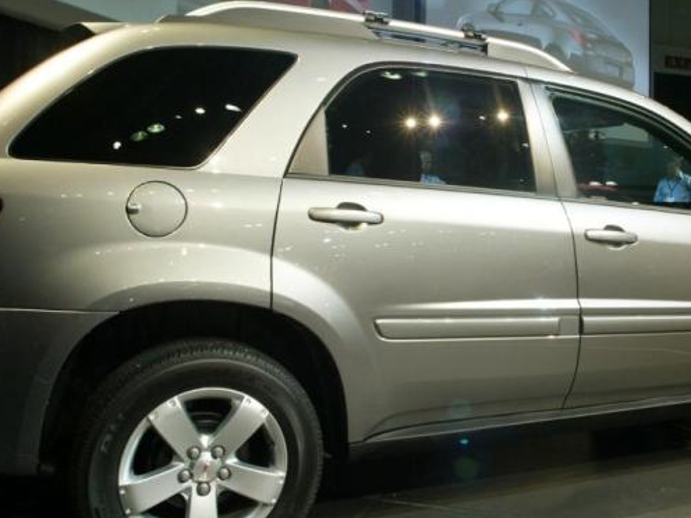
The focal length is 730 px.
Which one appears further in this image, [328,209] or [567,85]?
[567,85]

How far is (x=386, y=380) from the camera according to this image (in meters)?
2.23

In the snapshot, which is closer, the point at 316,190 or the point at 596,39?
the point at 316,190

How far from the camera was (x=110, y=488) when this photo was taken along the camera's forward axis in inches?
80.2

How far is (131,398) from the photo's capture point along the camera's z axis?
79.1 inches

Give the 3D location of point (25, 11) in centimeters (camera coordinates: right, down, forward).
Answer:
(-207, -162, 488)

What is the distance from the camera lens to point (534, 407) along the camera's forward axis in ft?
8.10

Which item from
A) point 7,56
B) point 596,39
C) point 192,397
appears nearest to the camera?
point 192,397

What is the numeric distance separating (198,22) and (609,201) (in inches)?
60.5

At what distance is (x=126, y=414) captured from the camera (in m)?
2.01

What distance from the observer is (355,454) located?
89.5 inches

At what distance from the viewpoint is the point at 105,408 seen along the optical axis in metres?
2.00

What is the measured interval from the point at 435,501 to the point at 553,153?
53.7 inches

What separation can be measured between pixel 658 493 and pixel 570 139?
141 cm

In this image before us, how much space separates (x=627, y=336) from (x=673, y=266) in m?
0.32

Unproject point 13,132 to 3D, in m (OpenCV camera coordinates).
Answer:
(-0.86, -0.34, 2.00)

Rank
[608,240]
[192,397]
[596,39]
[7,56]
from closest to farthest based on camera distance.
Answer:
[192,397] < [608,240] < [7,56] < [596,39]

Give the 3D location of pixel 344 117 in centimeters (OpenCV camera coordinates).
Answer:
(0, -45, 229)

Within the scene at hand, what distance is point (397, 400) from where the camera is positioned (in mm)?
2263

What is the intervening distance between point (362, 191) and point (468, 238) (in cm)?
37

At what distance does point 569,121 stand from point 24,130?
181 cm

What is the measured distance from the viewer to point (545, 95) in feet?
8.37
